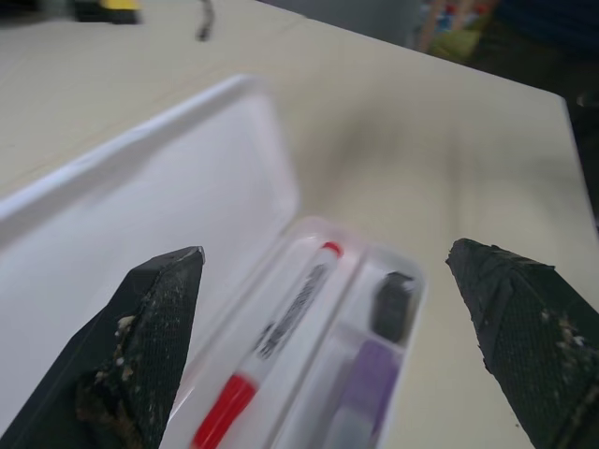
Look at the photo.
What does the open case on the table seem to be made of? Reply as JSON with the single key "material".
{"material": "plastic"}

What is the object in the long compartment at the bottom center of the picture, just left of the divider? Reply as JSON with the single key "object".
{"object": "marker pen"}

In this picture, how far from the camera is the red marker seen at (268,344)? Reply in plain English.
Its depth is about 18.3 centimeters.

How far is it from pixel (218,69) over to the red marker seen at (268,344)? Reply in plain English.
Around 31.3 centimeters.

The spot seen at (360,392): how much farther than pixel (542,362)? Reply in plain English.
Around 9.4 centimeters deeper.

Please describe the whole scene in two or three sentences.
An open white case sits on a pale tabletop, with a red and white marker in one compartment and a small dark item and a purple item in the others. Two dark, worn gripper fingers reach in from the left and right sides. The background is blurry, with a few unclear objects near the top edge.

